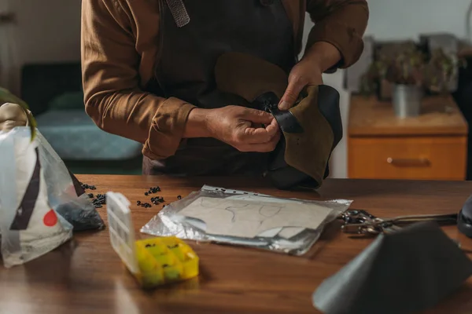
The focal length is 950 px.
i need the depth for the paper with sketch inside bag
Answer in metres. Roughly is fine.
1.5 m

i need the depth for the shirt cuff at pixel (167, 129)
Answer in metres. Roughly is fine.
1.7 m

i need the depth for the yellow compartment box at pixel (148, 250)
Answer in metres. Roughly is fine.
1.3 m

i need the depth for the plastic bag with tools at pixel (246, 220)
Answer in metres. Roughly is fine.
1.5 m

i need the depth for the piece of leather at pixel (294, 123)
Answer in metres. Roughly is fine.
1.6 m

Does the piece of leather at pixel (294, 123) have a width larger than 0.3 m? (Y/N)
N

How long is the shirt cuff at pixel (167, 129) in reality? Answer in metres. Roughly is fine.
0.1 m

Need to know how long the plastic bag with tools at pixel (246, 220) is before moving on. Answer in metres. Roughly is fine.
0.3 m

